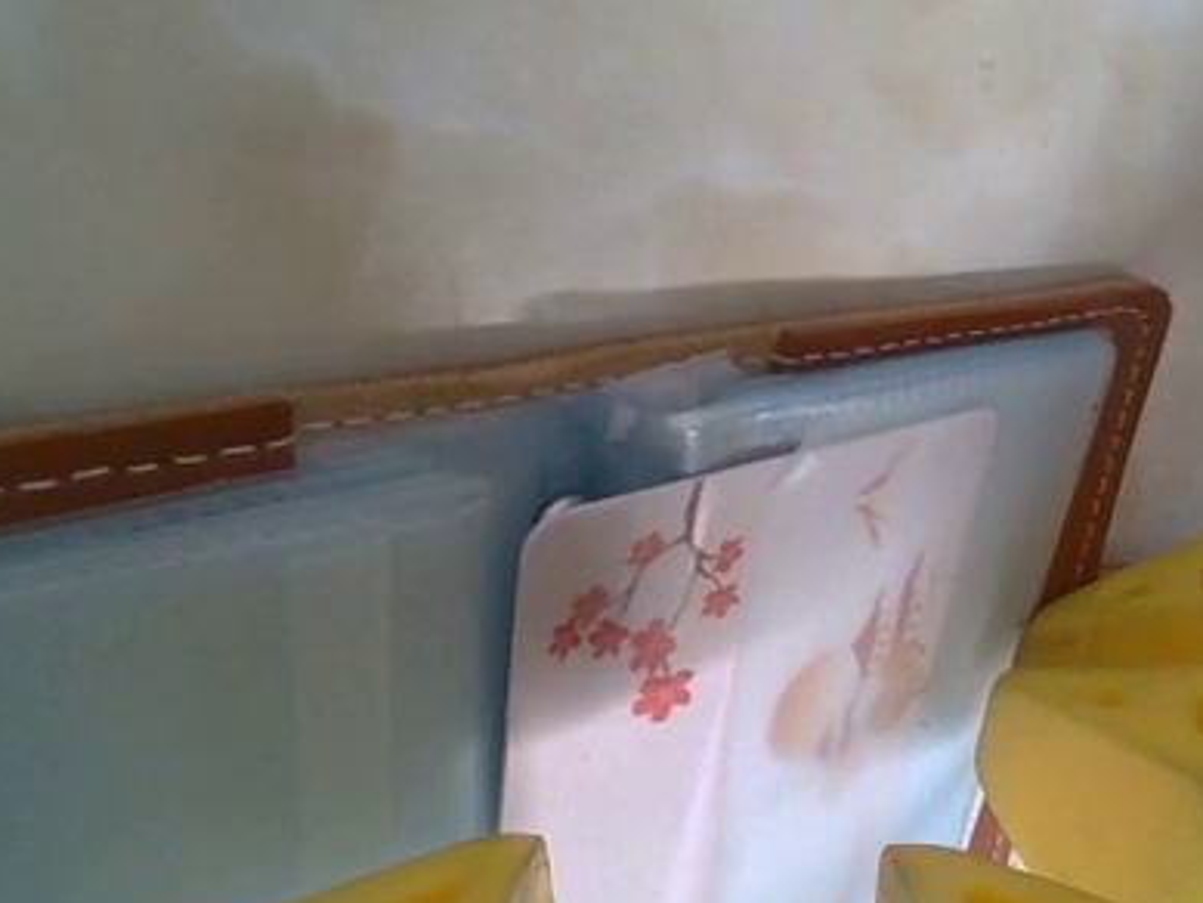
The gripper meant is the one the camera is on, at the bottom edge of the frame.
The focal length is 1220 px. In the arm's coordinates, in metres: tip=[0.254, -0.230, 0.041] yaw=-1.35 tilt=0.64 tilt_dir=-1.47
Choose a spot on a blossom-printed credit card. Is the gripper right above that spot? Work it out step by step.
Blossom-printed credit card: pixel (731, 629)
Spot straight below the gripper: (595, 765)
Error right in the image: about 0.014 m
Error up in the image: about 0.008 m
Image right, in the arm's axes = (cos(yaw), sin(yaw)) = (cos(-1.35), sin(-1.35)) = (0.219, -0.976)
Image up, in the arm's axes = (-sin(yaw), cos(yaw)) = (0.976, 0.219)
Move = error right * image right + error up * image up = 0.014 * (0.219, -0.976) + 0.008 * (0.976, 0.219) = (0.011, -0.012) m
New position = tip + move = (0.254, -0.230) + (0.011, -0.012) = (0.265, -0.242) m
Length of the move = sqrt(0.011^2 + (-0.012)^2) = 0.016 m
Lined up (within 0.02 m)? 0.016 < 0.02, so yes
